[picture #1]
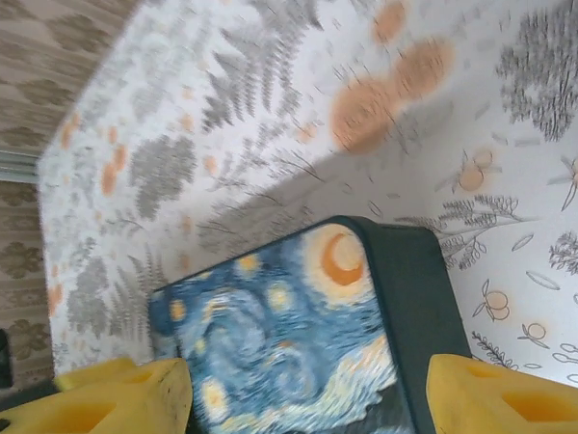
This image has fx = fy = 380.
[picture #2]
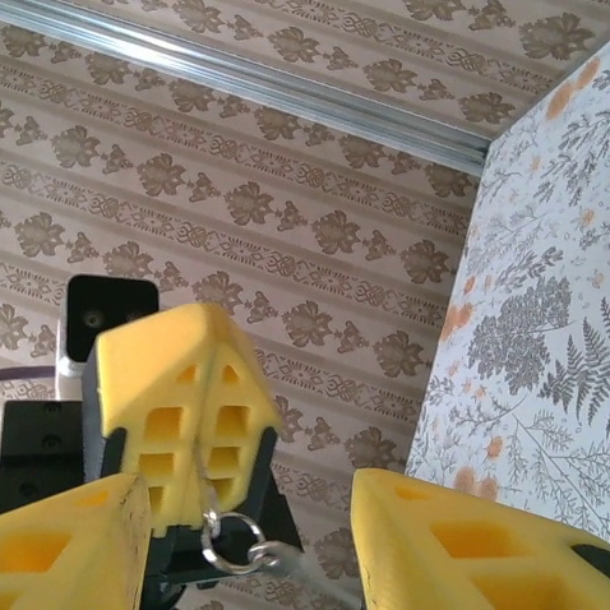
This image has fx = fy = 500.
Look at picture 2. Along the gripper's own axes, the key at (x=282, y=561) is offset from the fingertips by 12 mm to the right, 80 mm down and 46 mm forward.
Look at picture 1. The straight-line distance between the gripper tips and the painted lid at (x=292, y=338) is 69 mm.
